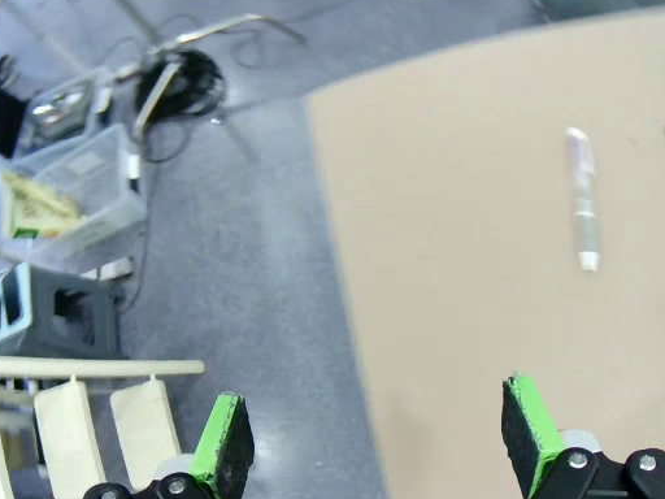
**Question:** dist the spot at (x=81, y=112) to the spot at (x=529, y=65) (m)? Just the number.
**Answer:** 1.883

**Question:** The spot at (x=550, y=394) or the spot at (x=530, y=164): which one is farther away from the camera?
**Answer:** spot at (x=530, y=164)

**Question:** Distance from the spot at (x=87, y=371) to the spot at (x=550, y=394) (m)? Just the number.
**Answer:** 1.139

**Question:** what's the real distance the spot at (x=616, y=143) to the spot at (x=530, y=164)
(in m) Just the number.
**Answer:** 0.097

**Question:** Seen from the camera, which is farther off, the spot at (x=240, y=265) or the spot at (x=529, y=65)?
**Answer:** spot at (x=240, y=265)

